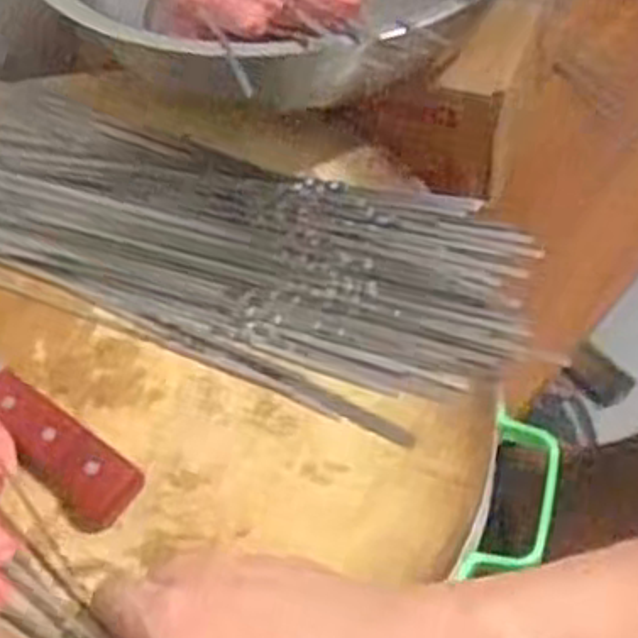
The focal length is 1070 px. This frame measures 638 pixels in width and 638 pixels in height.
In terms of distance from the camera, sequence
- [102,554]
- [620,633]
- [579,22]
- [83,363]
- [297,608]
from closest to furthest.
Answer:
[620,633]
[297,608]
[102,554]
[83,363]
[579,22]

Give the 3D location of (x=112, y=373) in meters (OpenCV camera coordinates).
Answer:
(-0.108, 0.028, 0.558)

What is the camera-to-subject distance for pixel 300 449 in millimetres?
524

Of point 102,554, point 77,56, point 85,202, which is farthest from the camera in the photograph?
point 77,56

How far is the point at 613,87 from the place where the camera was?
0.825 metres

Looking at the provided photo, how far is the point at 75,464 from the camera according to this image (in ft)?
1.691

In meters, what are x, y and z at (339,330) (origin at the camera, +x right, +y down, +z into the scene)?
(0.010, 0.006, 0.558)

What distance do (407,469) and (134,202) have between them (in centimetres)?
23.0

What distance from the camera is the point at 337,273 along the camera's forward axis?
22.72 inches

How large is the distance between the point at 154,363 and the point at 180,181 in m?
0.124

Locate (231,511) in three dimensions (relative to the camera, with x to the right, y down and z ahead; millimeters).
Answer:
(-41, 89, 504)

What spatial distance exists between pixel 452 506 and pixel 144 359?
0.578 feet

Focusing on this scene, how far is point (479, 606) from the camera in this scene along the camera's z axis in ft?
1.176

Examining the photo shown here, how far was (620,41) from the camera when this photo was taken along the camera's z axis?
2.668ft

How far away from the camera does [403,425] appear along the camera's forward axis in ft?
1.733

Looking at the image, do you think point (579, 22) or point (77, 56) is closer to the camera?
point (77, 56)

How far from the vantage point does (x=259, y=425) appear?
53.3 cm

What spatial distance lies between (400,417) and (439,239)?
11.0cm

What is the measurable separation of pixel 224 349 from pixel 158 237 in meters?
0.085

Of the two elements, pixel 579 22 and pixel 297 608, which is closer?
pixel 297 608

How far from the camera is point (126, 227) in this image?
23.93 inches

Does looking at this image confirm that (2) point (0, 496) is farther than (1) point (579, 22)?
No

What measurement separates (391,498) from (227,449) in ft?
0.273
